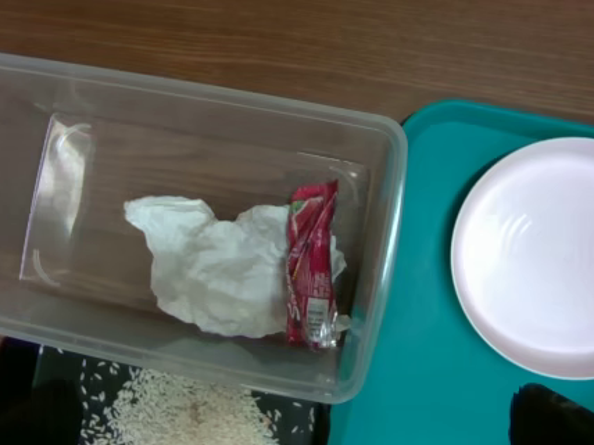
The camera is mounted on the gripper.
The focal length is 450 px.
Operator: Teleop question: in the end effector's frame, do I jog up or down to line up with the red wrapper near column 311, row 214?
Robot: down
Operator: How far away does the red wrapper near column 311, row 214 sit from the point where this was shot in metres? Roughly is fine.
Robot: 0.36
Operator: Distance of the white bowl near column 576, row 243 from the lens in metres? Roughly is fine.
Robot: 0.36
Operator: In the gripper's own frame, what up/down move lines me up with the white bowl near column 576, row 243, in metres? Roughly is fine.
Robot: 0.09 down
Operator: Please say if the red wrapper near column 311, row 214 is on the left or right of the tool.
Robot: right
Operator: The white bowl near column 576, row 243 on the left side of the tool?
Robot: Nope.
